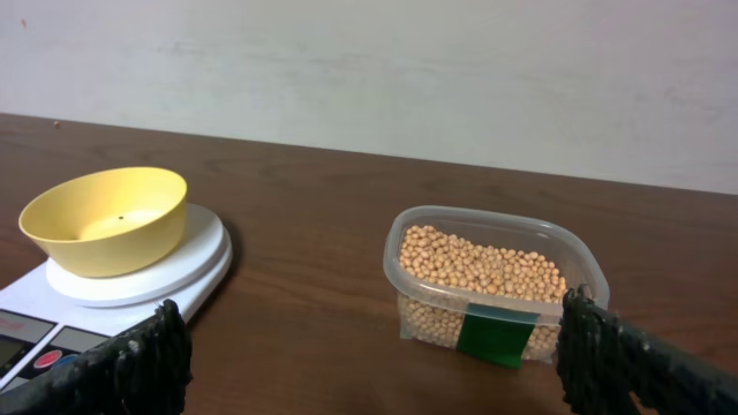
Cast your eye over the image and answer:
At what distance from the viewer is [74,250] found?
0.853ft

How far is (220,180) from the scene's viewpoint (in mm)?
517

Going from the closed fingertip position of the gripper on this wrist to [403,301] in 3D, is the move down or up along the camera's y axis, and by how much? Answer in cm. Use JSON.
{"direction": "down", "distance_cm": 3.6}

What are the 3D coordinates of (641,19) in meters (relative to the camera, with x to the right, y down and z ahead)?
(0.339, -0.230, 0.455)

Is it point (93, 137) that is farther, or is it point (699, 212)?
point (93, 137)

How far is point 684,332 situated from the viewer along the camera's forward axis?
12.29 inches

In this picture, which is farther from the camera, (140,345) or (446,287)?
(446,287)

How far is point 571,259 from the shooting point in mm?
298

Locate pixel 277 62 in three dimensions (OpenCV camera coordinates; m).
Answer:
(-0.134, -0.217, 0.565)

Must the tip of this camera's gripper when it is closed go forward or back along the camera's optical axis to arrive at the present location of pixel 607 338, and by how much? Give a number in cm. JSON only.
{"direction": "back", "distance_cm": 2.1}

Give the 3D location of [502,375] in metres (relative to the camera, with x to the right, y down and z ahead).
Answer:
(0.100, 0.124, 0.273)

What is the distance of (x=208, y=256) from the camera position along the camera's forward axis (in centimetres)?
32.1

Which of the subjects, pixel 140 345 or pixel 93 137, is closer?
pixel 140 345

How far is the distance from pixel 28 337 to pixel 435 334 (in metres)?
0.29

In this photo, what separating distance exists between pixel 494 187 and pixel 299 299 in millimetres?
326

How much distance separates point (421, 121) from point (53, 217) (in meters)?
0.45

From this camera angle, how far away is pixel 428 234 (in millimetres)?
315

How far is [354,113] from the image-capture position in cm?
58.2

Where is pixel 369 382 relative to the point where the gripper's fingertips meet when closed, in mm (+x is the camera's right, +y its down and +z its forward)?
(3, 90, 170)

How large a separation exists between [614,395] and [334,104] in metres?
0.55

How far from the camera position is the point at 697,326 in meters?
0.32

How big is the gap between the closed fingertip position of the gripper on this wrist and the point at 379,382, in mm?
193

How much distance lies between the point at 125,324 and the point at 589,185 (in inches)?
23.06

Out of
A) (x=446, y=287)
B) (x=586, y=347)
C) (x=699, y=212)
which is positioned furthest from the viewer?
(x=699, y=212)

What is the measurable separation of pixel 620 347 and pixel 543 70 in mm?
518

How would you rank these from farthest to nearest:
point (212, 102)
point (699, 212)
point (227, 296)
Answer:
point (212, 102) → point (699, 212) → point (227, 296)

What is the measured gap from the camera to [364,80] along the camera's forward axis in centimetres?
55.3
